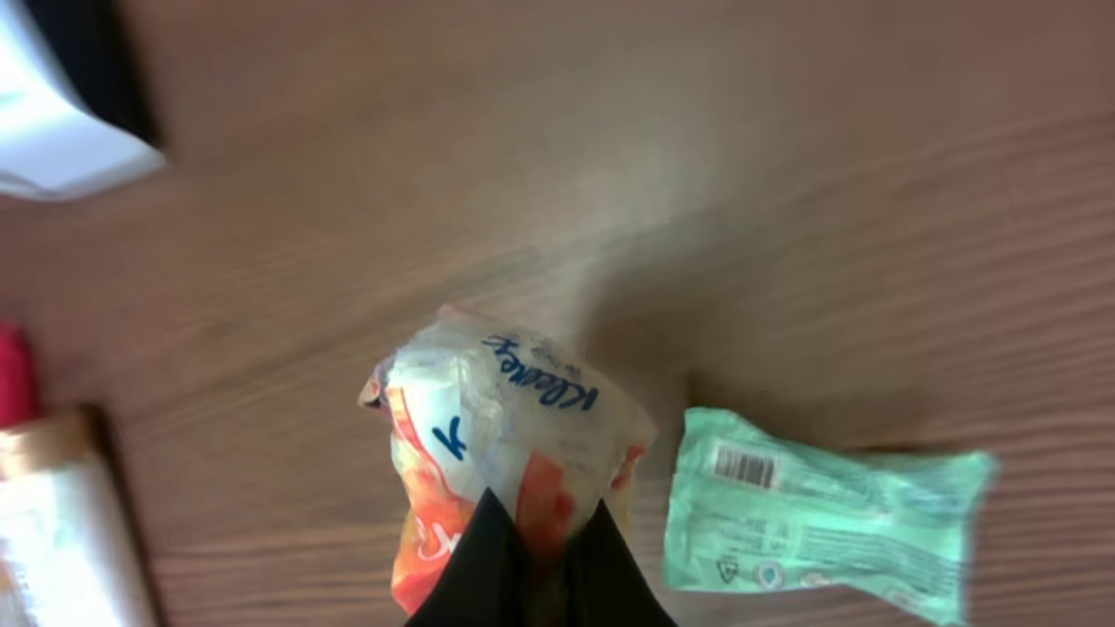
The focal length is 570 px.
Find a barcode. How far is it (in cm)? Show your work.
Pixel: (744, 467)
Edge pixels: (714, 457), (776, 475)
Size in pixels = sqrt((776 - 714)**2 + (475 - 457)**2) = 65 px
Real size ~ 2.7 cm
Depth = focal length * real size / size in pixels = 570 * 2.7 / 65 = 23.7 cm
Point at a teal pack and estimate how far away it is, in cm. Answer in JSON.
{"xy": [795, 516], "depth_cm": 24.4}
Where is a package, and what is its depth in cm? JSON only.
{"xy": [516, 424], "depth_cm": 8.8}
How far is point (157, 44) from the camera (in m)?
0.305
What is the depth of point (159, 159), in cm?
30.9
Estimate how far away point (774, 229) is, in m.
0.262
